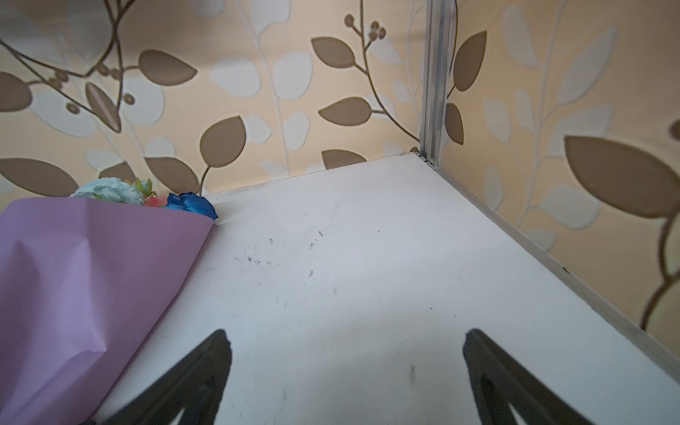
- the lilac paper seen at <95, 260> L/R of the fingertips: Left.
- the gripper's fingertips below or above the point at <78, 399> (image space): Above.
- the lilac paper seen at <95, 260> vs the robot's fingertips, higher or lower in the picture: Higher.
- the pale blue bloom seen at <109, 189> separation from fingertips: 39.2 cm.
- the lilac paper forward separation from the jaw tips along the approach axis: 10.2 cm.
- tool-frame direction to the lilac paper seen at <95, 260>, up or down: Down.
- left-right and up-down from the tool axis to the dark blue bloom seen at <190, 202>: 22.5 cm to the left and 6.2 cm down.
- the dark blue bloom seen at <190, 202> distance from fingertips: 34.1 cm.
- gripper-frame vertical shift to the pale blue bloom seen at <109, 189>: 3.6 cm down.
